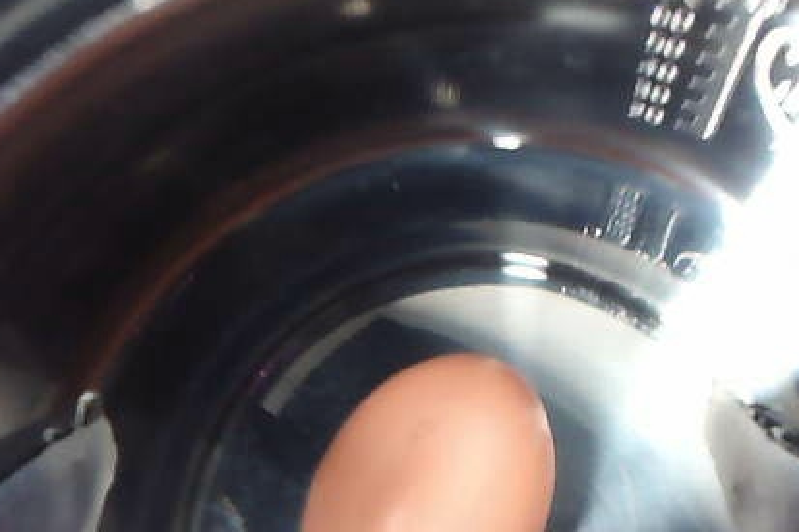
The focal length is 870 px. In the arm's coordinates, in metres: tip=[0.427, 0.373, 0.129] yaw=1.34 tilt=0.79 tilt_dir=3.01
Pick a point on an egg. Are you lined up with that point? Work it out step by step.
Egg: pixel (428, 500)
Where the gripper would land if it went straight down: (426, 443)
Gap right in the picture ≈ 0.000 m
Gap up in the picture ≈ -0.009 m
Picture right, in the arm's axes = (cos(yaw), sin(yaw)) = (cos(1.34), sin(1.34)) = (0.229, 0.973)
Picture up, in the arm's axes = (-sin(yaw), cos(yaw)) = (-0.973, 0.229)
Move = gap right * picture right + gap up * picture up = 0.000 * (0.229, 0.973) + (-0.009) * (-0.973, 0.229) = (0.009, -0.002) m
New position = tip + move = (0.427, 0.373) + (0.009, -0.002) = (0.436, 0.371) m
Distance to move = sqrt(0.009^2 + (-0.002)^2) = 0.009 m
Lined up (within 0.02 m)? 0.009 < 0.02, so yes
